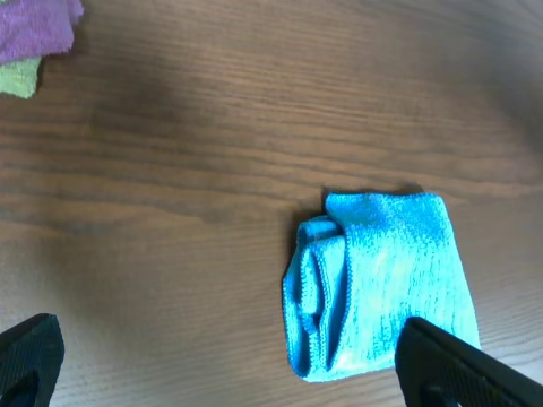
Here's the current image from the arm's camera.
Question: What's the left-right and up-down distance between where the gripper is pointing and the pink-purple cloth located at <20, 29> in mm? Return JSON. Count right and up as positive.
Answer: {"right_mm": -94, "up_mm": 71}

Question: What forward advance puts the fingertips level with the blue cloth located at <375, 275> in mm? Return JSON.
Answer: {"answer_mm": 141}

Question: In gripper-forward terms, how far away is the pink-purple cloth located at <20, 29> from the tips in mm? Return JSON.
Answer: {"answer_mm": 115}

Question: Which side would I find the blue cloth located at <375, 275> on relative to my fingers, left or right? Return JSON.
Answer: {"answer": "right"}

